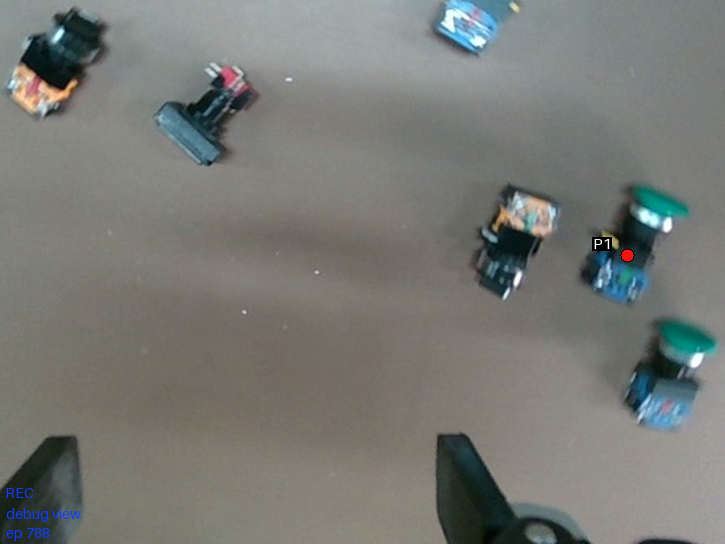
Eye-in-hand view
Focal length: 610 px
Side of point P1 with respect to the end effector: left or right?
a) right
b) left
a)

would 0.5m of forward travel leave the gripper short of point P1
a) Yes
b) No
b)

